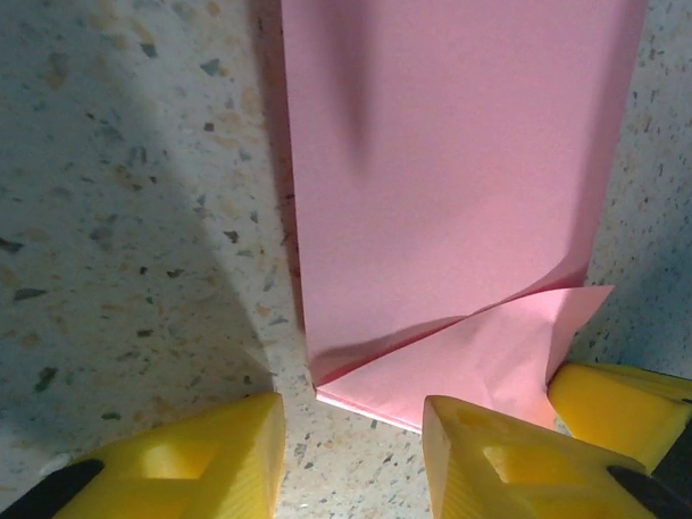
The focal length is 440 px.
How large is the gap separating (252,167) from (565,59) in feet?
0.270

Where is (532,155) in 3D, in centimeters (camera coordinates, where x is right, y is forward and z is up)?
(4.7, 11.0, 2.6)

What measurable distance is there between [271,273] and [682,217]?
0.558 ft

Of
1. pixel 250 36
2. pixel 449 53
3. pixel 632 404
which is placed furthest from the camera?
pixel 632 404

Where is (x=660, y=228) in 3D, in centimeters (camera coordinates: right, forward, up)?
(11.8, 16.3, 1.1)

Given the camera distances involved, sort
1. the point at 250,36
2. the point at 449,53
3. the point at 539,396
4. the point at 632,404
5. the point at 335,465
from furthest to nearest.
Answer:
1. the point at 539,396
2. the point at 632,404
3. the point at 335,465
4. the point at 449,53
5. the point at 250,36

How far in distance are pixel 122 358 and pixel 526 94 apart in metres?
0.101

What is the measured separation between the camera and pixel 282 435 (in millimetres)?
91

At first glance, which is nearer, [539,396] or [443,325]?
[443,325]

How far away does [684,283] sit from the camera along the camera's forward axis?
194 millimetres

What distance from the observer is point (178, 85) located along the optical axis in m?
0.064

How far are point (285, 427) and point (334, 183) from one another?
0.175ft

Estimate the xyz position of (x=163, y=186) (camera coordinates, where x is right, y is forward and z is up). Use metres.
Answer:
(-0.028, 0.067, 0.011)

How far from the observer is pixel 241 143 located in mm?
71

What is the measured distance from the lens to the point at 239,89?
0.224 ft

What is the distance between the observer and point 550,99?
10.7cm

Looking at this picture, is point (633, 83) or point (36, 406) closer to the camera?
point (36, 406)

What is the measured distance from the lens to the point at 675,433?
0.401ft

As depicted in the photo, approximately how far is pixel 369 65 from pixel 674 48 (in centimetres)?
10.9

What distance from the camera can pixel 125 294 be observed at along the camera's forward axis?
2.74 inches

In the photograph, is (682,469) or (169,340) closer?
(169,340)

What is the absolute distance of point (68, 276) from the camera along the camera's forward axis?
64 mm

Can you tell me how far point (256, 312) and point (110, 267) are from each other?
26 mm
